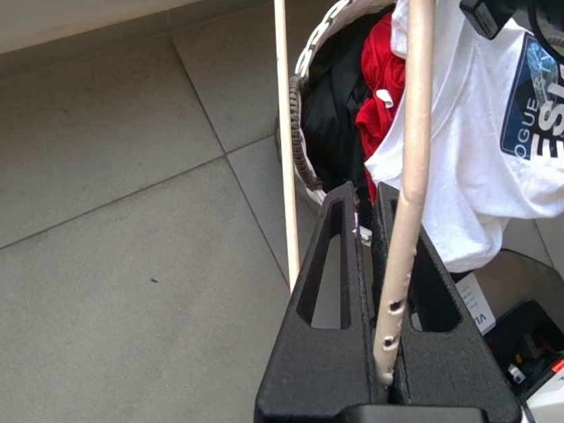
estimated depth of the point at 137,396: 73.2 centimeters.
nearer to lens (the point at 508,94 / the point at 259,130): The point at 508,94.
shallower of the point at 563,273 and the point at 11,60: The point at 11,60.
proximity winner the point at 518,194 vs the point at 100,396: The point at 518,194.
